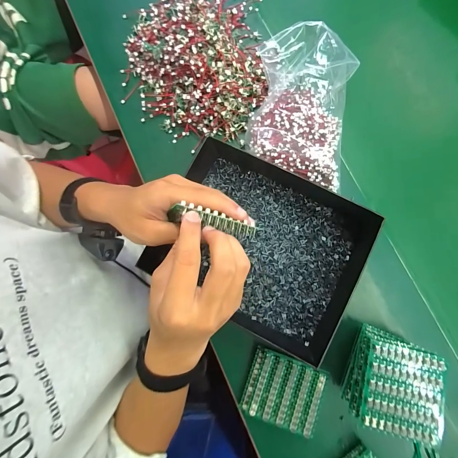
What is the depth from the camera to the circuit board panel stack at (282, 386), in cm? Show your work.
Opposite edges: (246, 379), (319, 405)
True size across the line of sight ~ 10.2 cm
Size in the image = sqrt((319 - 246)**2 + (405 - 379)**2) = 77 px
Focal length ~ 260 px
Distance from the camera = focal length * true size / size in the image = 260 * 10.2 / 77 = 34.4 cm
